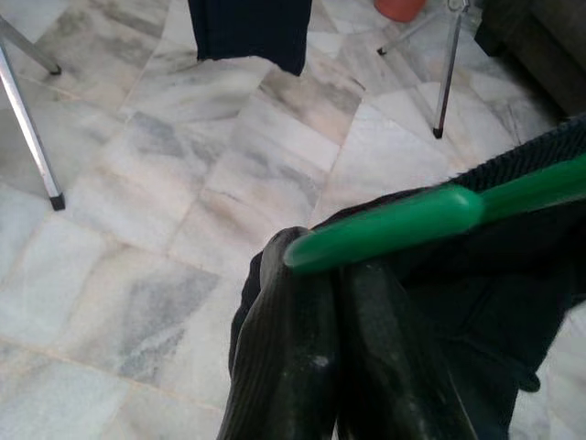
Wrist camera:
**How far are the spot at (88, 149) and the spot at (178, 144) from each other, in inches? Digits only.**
8.3

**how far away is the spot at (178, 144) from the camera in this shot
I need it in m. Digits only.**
0.956

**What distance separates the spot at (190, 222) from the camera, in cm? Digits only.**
85.4

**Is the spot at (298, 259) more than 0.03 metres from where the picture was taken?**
Yes.

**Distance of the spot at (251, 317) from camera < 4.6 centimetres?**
No.

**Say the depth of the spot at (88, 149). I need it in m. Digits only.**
0.894

